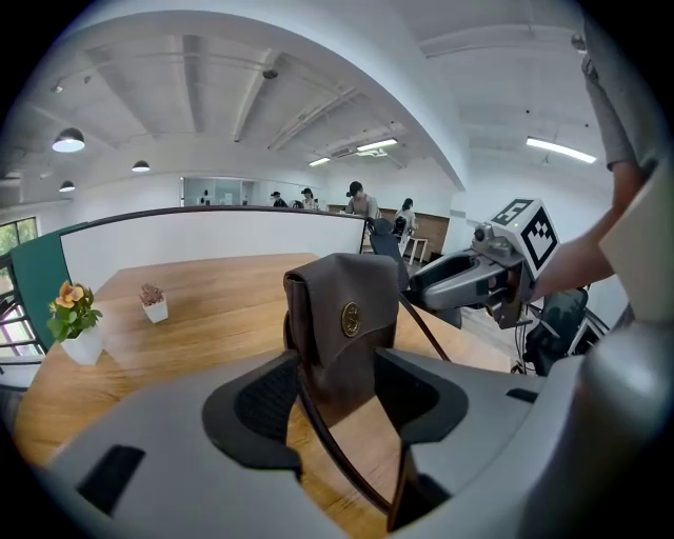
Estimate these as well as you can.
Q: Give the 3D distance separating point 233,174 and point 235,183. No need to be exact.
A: around 1.0 meters
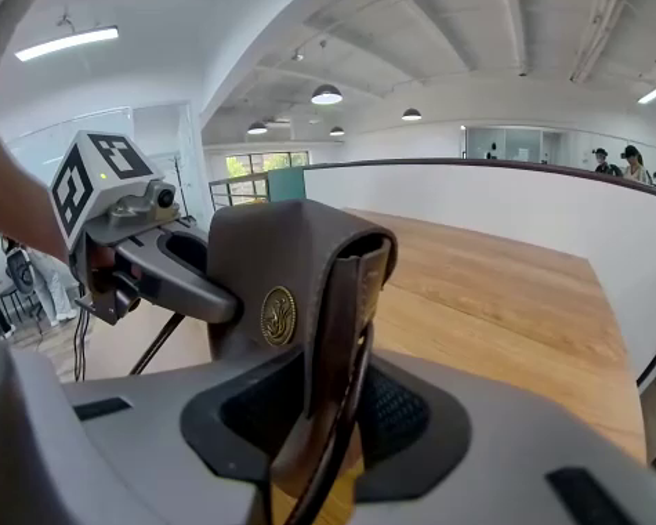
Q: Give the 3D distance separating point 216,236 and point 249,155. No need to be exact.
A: around 6.1 meters
